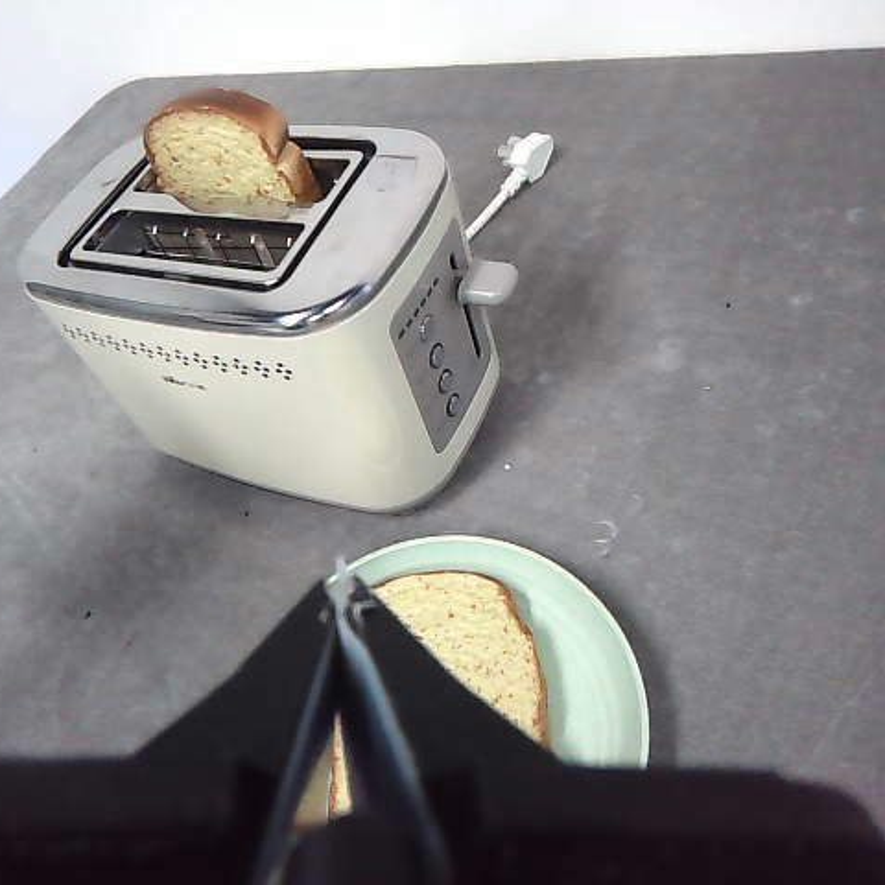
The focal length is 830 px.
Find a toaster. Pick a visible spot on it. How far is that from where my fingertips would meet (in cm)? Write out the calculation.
Where the fingertips would meet: at (347, 639), depth ≈ 12.3 cm
Toaster: at (308, 354), depth ≈ 39.9 cm
Ahead = object depth − fingertip depth = 39.9 − 12.3 = 27.6 cm
Right of the fingertips ≈ -1.7 cm
Down from the fingertips ≈ -7.1 cm
Distance = √(ahead² + right² + down²) = √(27.6² + (-1.7)² + (-7.1)²) = 28.5 cm
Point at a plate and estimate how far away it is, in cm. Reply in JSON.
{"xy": [598, 714], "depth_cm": 40.4}
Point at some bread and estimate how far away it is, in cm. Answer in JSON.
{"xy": [222, 152], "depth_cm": 46.2}
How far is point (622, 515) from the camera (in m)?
0.47
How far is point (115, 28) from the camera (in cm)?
101.9
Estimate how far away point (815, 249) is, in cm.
54.1
